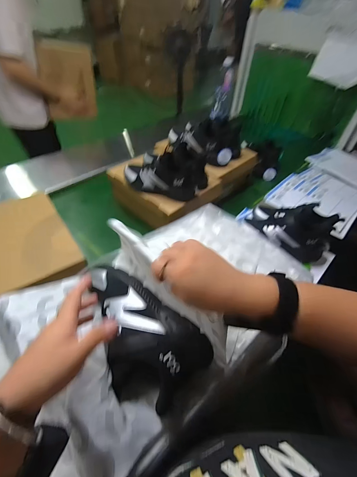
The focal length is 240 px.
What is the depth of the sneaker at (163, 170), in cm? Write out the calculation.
Edge pixels: (124, 173), (206, 173)
Real span across the view ≈ 23.8 cm
Span in the image = 206 - 124 = 82 px
Depth = focal length * real span / span in the image = 240 * 23.8 / 82 = 69.7 cm
